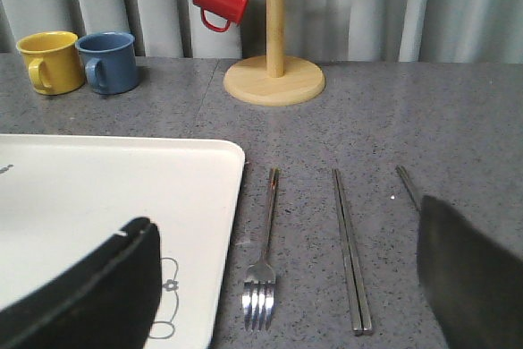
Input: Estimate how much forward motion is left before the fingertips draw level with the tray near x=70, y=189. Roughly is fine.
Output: approx. 11 inches
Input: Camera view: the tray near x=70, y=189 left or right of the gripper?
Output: left
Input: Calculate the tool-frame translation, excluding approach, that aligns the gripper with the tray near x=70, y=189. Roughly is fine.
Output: 8 inches left, 6 inches down
